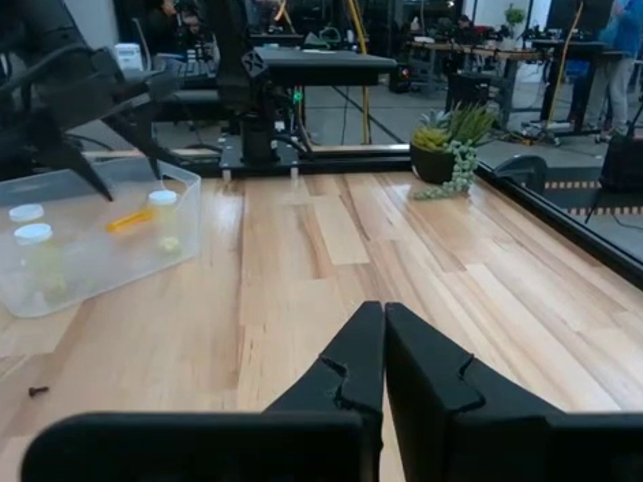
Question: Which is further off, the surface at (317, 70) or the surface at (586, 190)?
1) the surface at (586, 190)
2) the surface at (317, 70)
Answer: 1) the surface at (586, 190)

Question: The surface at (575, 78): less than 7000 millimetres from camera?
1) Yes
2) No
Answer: 1) Yes

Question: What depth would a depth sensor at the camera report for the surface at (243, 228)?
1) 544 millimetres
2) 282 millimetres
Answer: 1) 544 millimetres

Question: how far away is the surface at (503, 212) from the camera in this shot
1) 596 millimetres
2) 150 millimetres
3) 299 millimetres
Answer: 1) 596 millimetres

